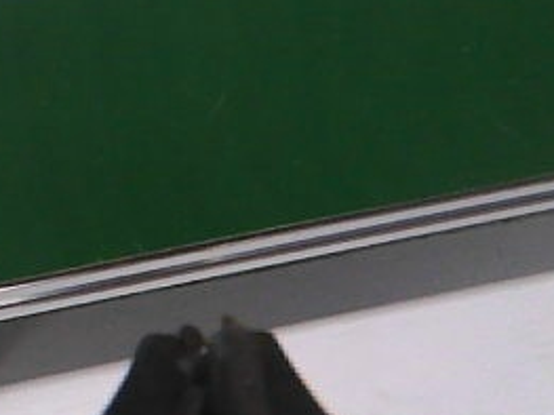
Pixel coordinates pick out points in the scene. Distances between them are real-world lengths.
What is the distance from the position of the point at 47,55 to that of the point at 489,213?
18.3 centimetres

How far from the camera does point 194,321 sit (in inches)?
16.82

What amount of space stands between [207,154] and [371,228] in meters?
0.07

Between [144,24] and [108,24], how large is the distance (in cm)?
1.5

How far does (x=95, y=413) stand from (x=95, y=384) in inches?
0.49

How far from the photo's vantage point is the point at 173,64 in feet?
1.35

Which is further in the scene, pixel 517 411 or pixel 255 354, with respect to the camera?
pixel 517 411

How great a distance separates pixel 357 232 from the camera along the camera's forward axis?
0.38 m

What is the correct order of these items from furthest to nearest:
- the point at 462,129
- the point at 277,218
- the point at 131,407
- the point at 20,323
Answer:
the point at 20,323
the point at 462,129
the point at 277,218
the point at 131,407

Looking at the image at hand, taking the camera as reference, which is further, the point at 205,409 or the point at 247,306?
the point at 247,306

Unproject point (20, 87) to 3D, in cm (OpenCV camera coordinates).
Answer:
(-10.1, -4.7, 40.0)

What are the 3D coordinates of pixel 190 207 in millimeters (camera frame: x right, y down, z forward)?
(-31, 0, 370)

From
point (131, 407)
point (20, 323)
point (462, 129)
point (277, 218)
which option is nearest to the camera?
point (131, 407)

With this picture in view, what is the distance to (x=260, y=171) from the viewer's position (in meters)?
0.38

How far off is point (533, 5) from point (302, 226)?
0.493 feet

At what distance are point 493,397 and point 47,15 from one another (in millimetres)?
235

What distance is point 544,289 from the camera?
17.42 inches

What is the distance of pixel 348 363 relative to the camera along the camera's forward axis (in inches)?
16.48

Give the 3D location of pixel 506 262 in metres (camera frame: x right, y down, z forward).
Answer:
(0.097, 0.023, 0.449)

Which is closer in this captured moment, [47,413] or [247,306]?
[47,413]

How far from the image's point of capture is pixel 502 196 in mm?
383

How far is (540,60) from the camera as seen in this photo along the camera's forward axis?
419 mm

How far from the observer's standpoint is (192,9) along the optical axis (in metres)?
0.43
